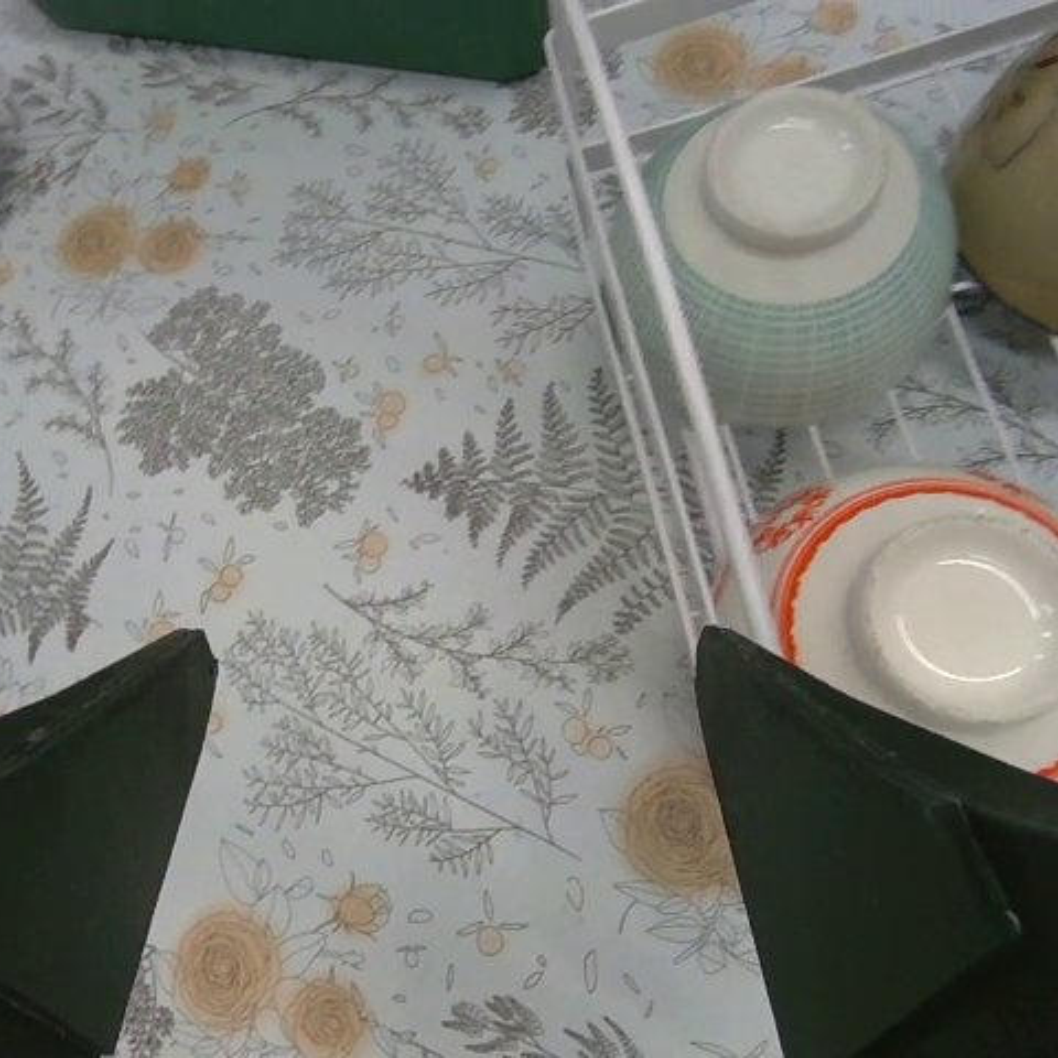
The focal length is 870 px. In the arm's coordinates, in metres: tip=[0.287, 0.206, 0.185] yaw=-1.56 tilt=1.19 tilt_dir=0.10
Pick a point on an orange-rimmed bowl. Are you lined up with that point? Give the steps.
Orange-rimmed bowl: at (953, 620)
Going straight down, the gripper lands at: (557, 736)
Gap right in the image: about 0.102 m
Gap up in the image: about 0.016 m
Image right, in the arm's axes = (cos(yaw), sin(yaw)) = (cos(-1.56), sin(-1.56)) = (0.011, -1.000)
Image up, in the arm's axes = (-sin(yaw), cos(yaw)) = (1.000, 0.011)
Move = gap right * image right + gap up * image up = 0.102 * (0.011, -1.000) + 0.016 * (1.000, 0.011) = (0.017, -0.102) m
Target = tip + move = (0.287, 0.206) + (0.017, -0.102) = (0.304, 0.104) m
Distance to move = sqrt(0.017^2 + (-0.102)^2) = 0.103 m
Lined up (within 0.02 m)? 0.103 >= 0.02, so no
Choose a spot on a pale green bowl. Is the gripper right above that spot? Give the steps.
Pale green bowl: at (790, 265)
Going straight down, the gripper lands at: (557, 736)
Gap right in the image: about 0.079 m
Gap up in the image: about 0.120 m
Image right, in the arm's axes = (cos(yaw), sin(yaw)) = (cos(-1.56), sin(-1.56)) = (0.011, -1.000)
Image up, in the arm's axes = (-sin(yaw), cos(yaw)) = (1.000, 0.011)
Move = gap right * image right + gap up * image up = 0.079 * (0.011, -1.000) + 0.120 * (1.000, 0.011) = (0.121, -0.078) m
Target = tip + move = (0.287, 0.206) + (0.121, -0.078) = (0.408, 0.128) m
Distance to move = sqrt(0.121^2 + (-0.078)^2) = 0.144 m
Lined up (within 0.02 m)? 0.144 >= 0.02, so no
